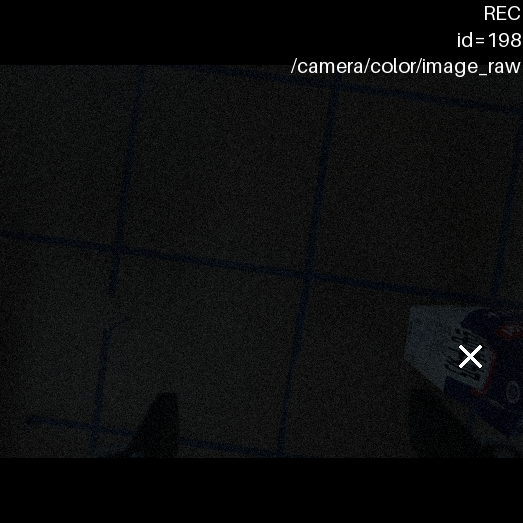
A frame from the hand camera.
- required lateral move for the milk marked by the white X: Right.
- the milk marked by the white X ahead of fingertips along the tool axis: 19.6 centimetres.
